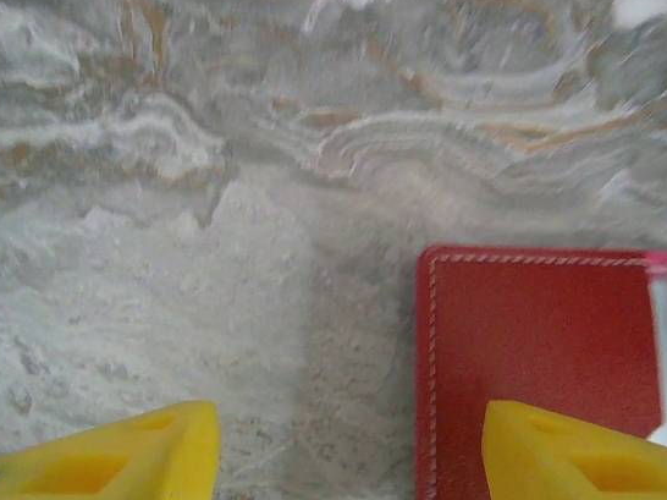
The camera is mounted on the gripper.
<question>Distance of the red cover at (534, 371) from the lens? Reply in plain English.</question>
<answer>The red cover at (534, 371) is at a depth of 11.7 cm.</answer>
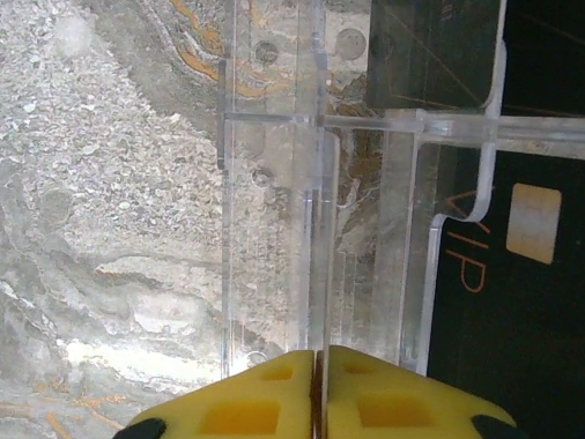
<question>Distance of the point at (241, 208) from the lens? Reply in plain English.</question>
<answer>The point at (241, 208) is at a depth of 14.3 cm.</answer>
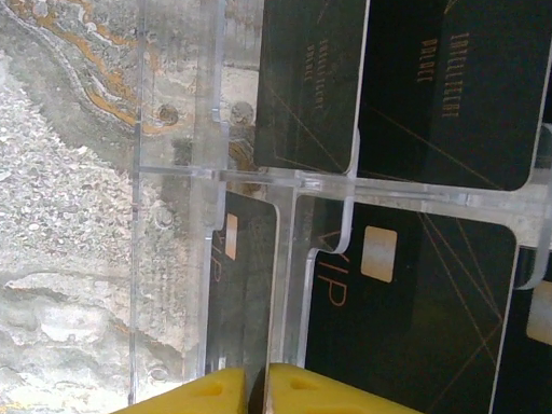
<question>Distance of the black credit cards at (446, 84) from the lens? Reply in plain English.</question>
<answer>The black credit cards at (446, 84) is at a depth of 8.1 cm.</answer>
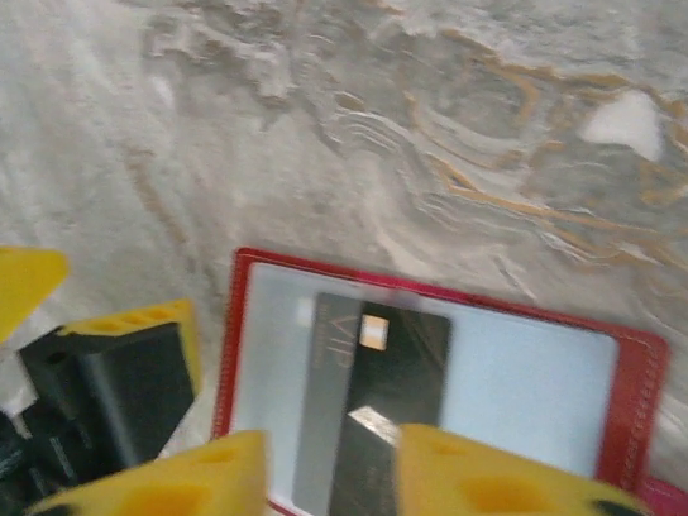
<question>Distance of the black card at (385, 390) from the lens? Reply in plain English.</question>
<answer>The black card at (385, 390) is at a depth of 18.2 cm.</answer>
